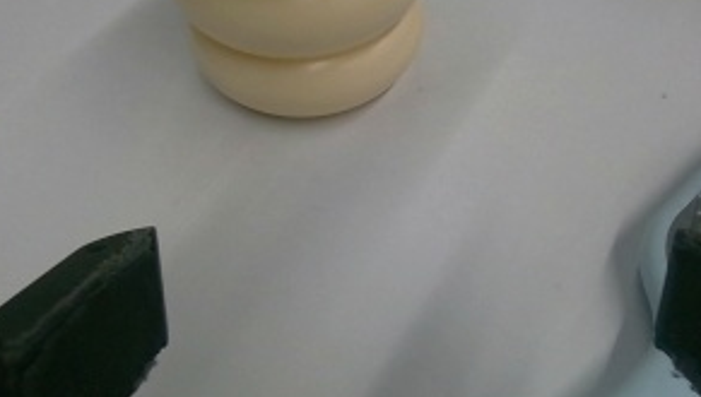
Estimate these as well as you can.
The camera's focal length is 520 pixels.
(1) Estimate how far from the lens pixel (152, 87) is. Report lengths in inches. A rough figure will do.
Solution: 10 inches
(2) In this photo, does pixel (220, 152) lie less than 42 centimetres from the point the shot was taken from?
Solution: Yes
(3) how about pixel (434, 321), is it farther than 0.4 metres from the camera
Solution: No
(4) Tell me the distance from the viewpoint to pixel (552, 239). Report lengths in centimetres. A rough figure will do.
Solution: 20 centimetres
